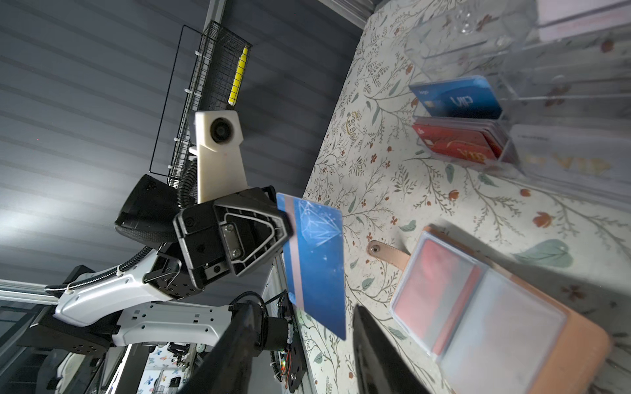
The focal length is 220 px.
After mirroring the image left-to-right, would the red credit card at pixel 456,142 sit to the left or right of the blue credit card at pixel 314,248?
left
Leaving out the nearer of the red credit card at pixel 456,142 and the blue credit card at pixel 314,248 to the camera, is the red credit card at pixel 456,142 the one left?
yes
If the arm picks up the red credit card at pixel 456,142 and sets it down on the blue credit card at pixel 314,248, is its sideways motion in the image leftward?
yes
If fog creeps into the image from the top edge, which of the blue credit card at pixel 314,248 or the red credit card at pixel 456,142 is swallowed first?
the red credit card
